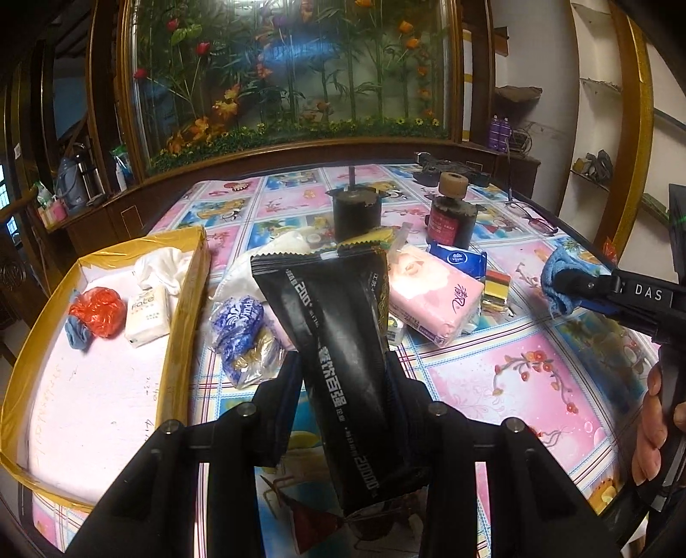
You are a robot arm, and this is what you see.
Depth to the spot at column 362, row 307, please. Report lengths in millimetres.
That's 111 mm.
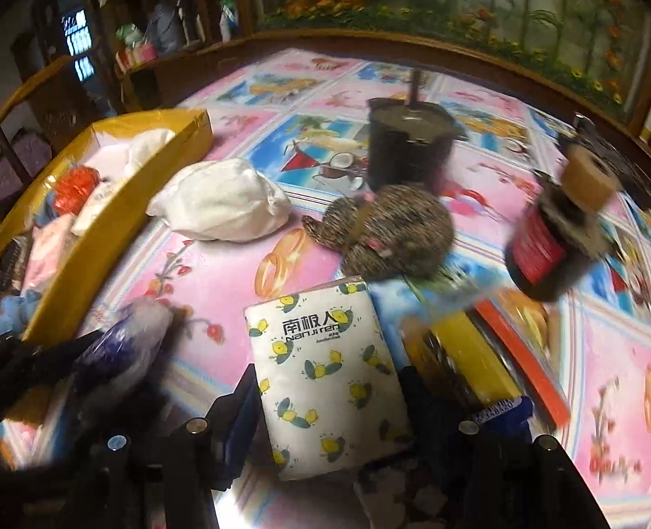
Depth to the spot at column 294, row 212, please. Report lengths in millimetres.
That's 198 mm.
